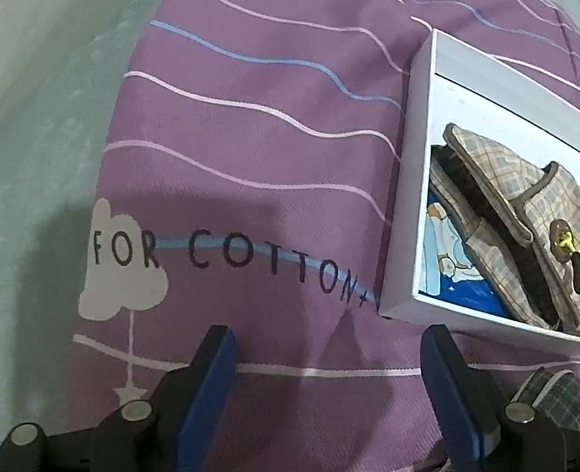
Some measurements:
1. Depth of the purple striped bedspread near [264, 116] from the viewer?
19.3 centimetres
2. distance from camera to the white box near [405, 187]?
20.0 centimetres
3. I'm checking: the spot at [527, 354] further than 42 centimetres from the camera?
No
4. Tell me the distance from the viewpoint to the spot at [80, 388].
11.9 centimetres
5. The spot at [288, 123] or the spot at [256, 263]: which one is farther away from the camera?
The spot at [288, 123]
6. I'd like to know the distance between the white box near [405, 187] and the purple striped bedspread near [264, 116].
8.1 centimetres
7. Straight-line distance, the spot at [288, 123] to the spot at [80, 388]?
15.1 centimetres
